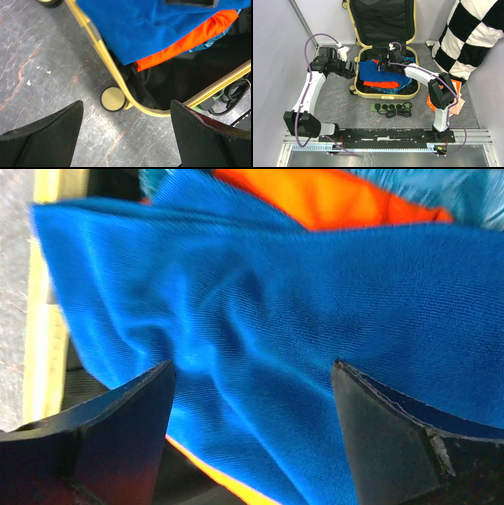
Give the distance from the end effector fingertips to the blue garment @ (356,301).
0.058 m
